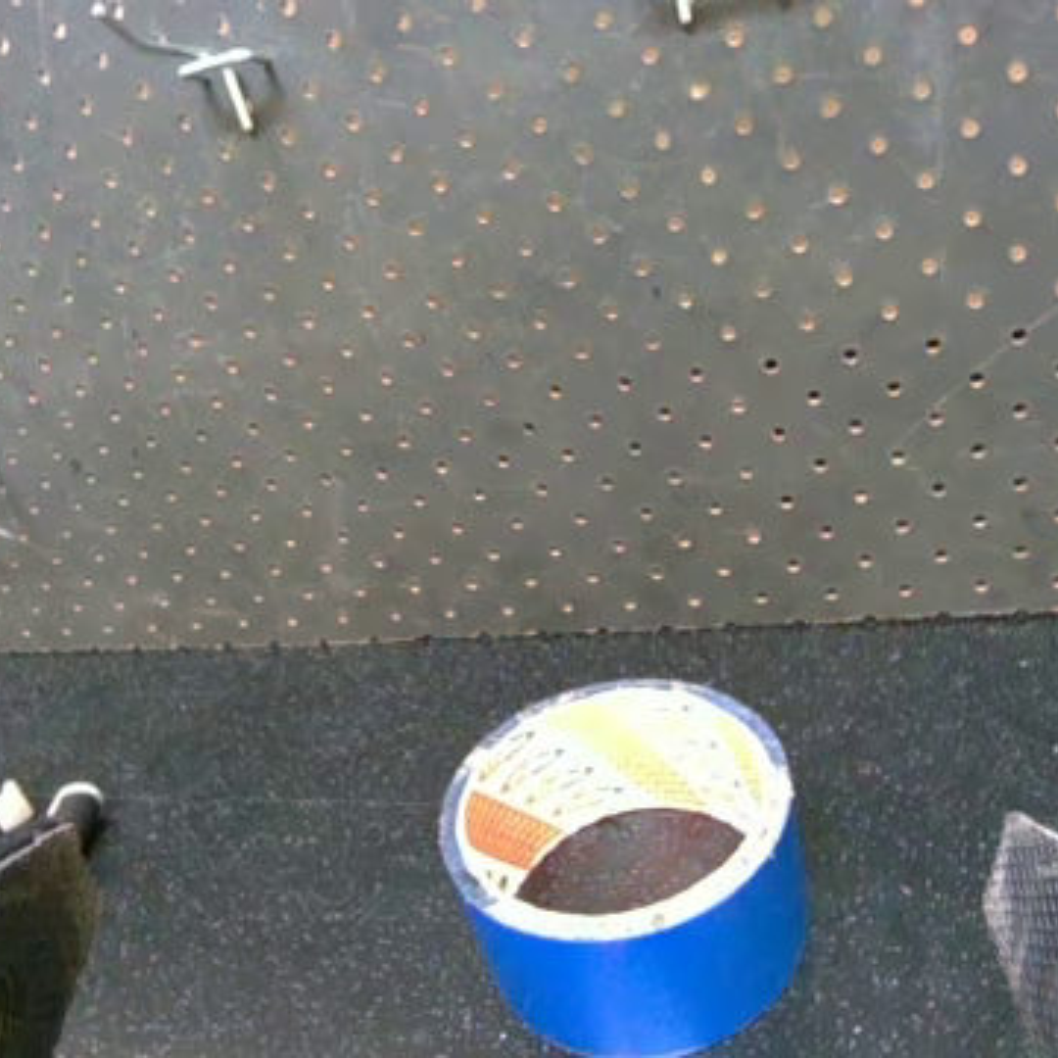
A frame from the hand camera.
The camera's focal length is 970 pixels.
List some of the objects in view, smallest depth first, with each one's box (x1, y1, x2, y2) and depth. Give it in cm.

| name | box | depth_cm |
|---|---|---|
| blue tape roll | [441, 682, 808, 1055] | 21.9 |
| metal pegboard hook | [91, 3, 273, 135] | 32.8 |

